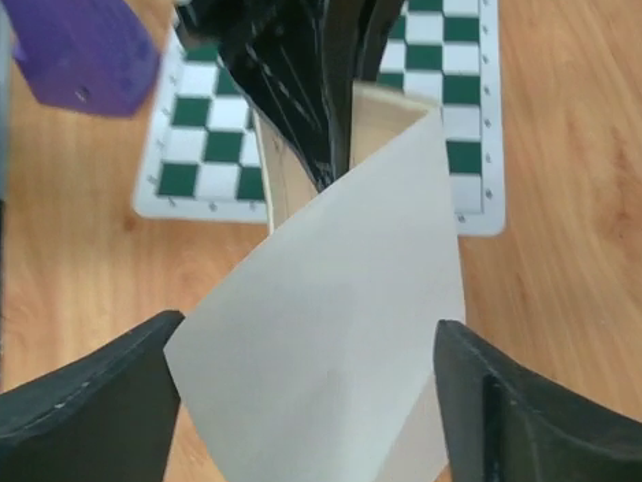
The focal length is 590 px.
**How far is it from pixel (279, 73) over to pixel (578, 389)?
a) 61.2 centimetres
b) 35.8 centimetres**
b)

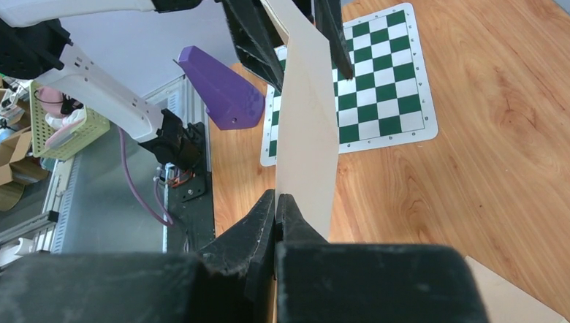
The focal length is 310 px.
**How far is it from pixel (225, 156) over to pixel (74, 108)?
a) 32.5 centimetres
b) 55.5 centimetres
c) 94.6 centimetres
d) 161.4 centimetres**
b)

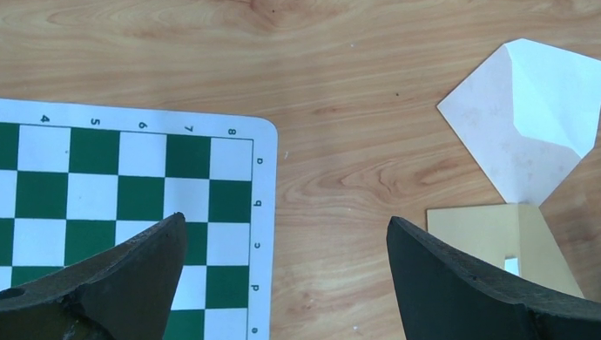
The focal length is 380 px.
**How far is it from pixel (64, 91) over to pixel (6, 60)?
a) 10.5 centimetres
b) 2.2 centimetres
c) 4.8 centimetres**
c)

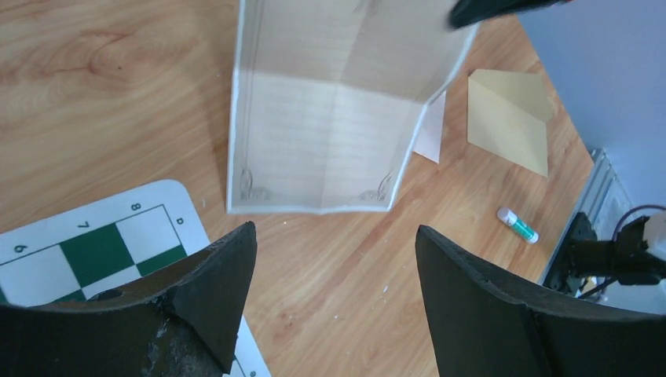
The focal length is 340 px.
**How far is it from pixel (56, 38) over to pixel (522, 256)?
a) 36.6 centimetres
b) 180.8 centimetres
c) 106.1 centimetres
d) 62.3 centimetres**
d)

